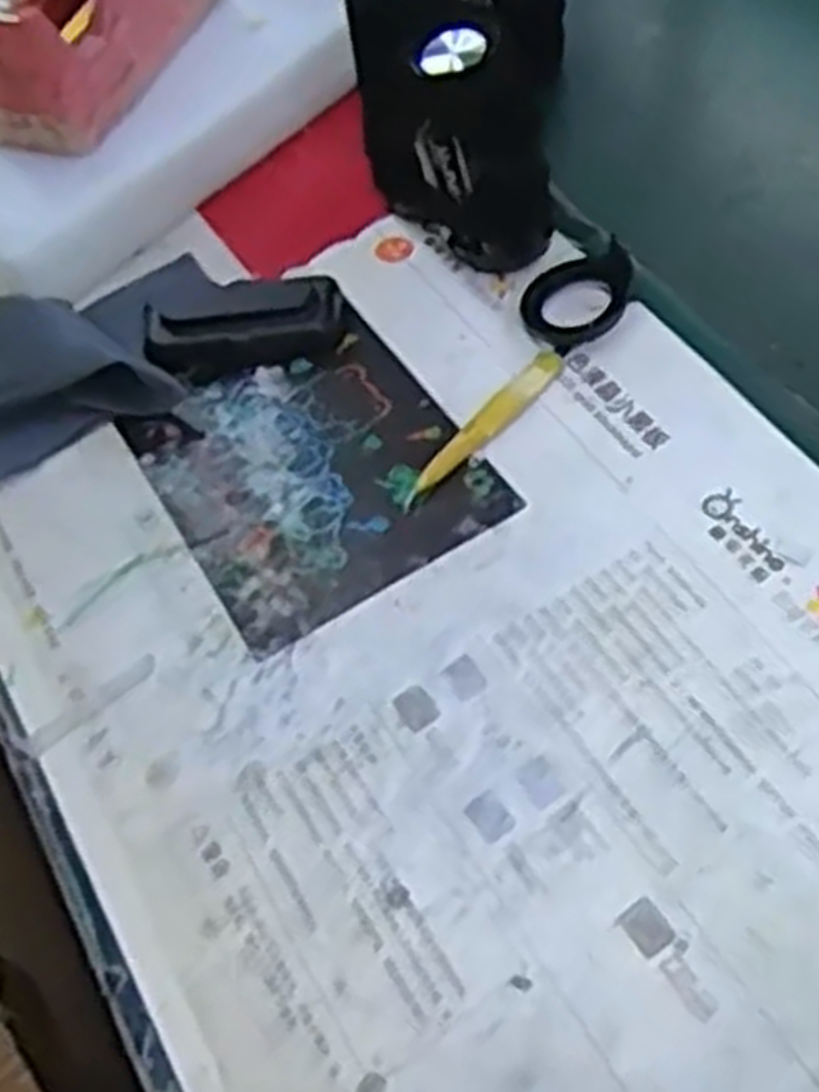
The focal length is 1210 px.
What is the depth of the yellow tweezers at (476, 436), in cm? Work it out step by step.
Edges: (409, 502), (558, 354)
Actual size parallel to the image plane ≈ 10.9 cm
Apparent size = √((558 − 409)² + (502 − 354)²) = 210 px
Distance = focal length × actual size / apparent size = 1210 × 10.9 / 210 = 62.8 cm
